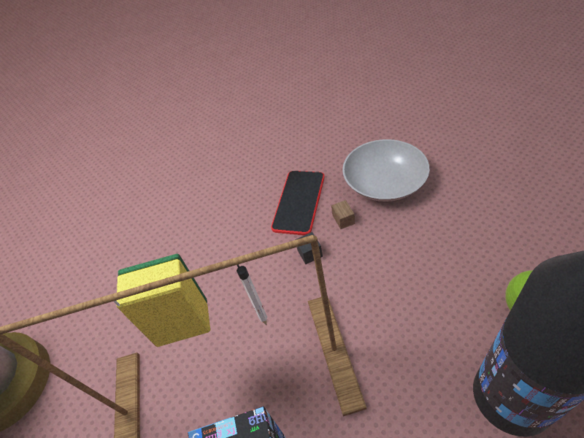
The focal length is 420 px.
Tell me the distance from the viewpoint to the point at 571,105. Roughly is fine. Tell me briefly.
It's roughly 79 centimetres from the lens.
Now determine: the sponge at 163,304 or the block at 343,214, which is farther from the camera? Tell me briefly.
Farther: the block
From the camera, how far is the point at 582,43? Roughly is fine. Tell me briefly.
That's 91 centimetres.
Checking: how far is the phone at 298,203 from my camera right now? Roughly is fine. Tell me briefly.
Approximately 73 centimetres.
